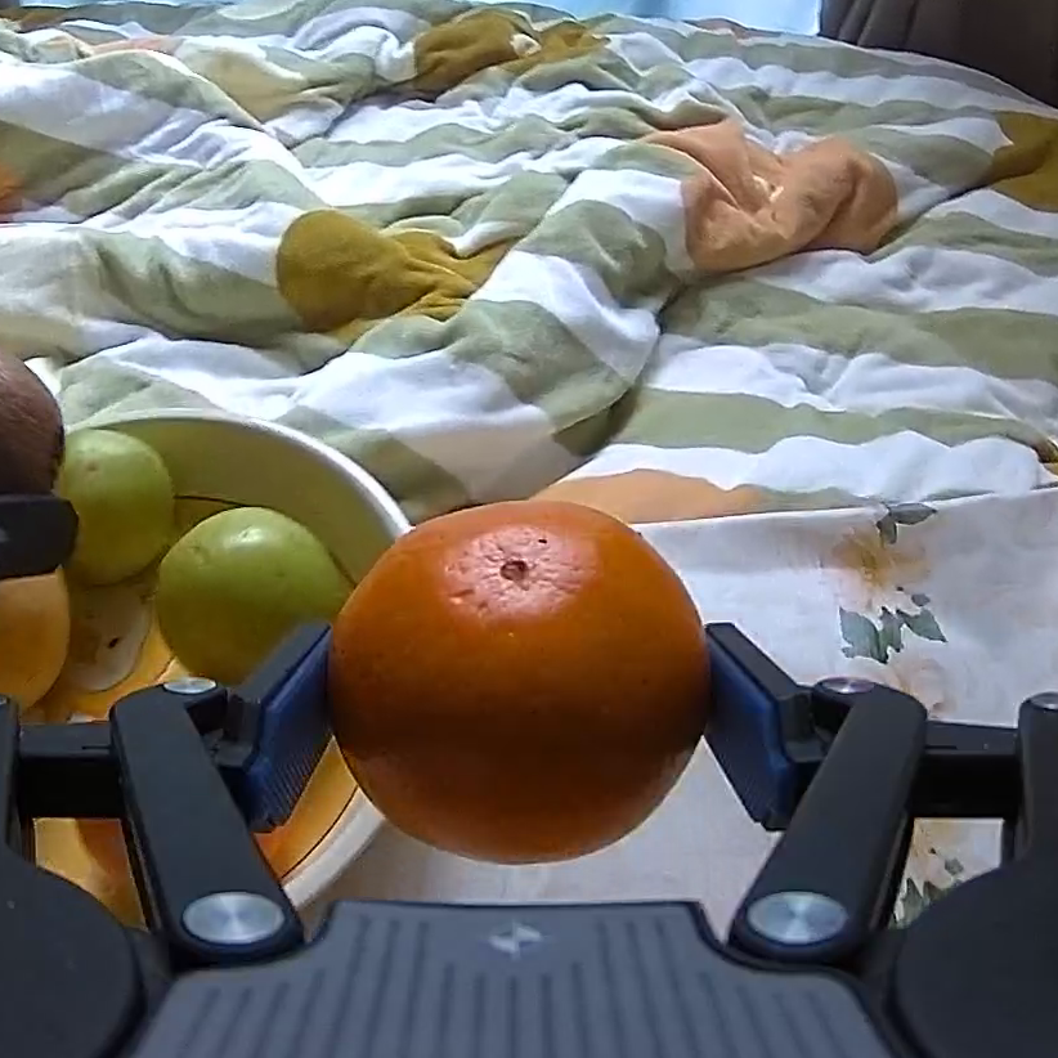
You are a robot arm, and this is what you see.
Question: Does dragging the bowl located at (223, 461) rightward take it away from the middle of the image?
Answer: No

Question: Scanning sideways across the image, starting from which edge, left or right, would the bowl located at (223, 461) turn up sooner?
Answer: Left

